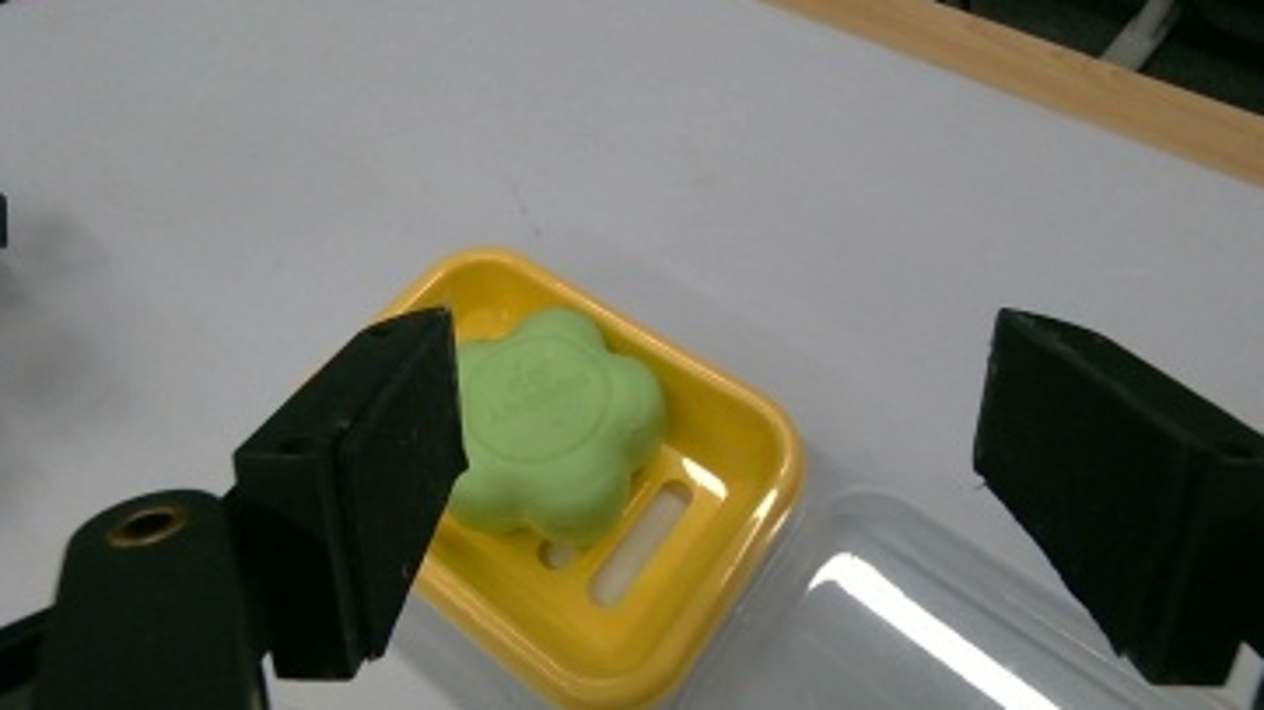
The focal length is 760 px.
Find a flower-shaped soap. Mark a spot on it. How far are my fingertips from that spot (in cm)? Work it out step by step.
Where the fingertips would meet: at (713, 372), depth ~ 11.2 cm
Flower-shaped soap: at (565, 403), depth ~ 19.6 cm
Forward = object depth - fingertip depth = 19.6 - 11.2 = 8.4 cm
Right of the fingertips ~ -3.1 cm
Down from the fingertips ~ 1.3 cm
Straight-line distance = sqrt(forward**2 + right**2 + down**2) = sqrt(8.4**2 + (-3.1)**2 + 1.3**2) = 9.0 cm
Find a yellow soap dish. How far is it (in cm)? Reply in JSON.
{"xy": [596, 627], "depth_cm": 20.0}
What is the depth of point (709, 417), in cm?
21.7
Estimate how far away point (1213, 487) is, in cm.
6.5
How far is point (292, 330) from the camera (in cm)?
26.9
